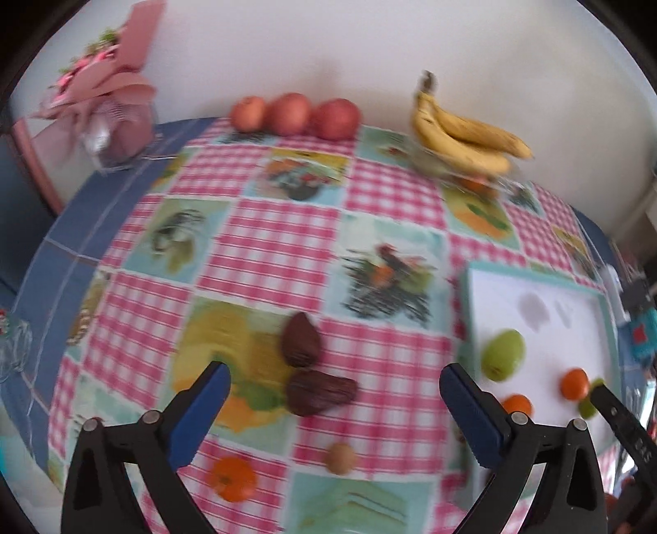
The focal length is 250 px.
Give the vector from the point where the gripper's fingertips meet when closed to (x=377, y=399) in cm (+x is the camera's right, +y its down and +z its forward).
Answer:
(3.6, 5.3, 5.4)

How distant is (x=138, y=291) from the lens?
21.1cm

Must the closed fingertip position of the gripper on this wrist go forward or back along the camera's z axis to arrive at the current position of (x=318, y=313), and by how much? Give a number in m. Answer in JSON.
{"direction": "forward", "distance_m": 0.086}

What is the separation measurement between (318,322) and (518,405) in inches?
7.53

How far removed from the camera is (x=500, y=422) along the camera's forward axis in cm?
6.1

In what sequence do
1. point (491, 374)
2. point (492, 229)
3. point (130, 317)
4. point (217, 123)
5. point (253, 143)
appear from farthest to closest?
point (217, 123), point (253, 143), point (492, 229), point (130, 317), point (491, 374)

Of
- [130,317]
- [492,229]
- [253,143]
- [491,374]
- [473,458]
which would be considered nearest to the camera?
[473,458]

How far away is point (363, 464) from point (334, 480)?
0.084ft

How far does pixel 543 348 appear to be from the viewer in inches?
8.08

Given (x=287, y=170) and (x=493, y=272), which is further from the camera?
(x=287, y=170)

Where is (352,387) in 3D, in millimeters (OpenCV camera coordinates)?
(14, 72, 173)

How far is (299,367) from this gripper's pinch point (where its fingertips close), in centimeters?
7.2

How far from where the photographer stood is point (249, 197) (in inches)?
10.87

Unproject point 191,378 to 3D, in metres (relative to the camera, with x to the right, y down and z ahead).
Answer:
(-0.119, 0.075, 0.179)

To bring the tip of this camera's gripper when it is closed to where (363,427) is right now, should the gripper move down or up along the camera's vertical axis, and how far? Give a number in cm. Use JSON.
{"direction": "down", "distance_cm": 7.2}

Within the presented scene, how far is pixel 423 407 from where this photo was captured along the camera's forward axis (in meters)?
0.182

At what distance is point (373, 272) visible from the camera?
0.240m

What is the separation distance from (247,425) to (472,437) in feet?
0.524

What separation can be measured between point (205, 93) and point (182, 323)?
0.490 m

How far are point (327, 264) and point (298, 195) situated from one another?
102 mm

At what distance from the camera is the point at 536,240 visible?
28.0cm

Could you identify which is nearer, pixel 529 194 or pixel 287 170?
pixel 287 170

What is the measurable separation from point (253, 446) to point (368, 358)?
0.118m

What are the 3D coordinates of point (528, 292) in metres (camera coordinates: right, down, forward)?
(0.236, 0.004, 0.238)

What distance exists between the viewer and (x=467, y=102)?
306 millimetres

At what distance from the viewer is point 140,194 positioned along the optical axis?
28.3cm

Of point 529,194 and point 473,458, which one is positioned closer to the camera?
point 473,458
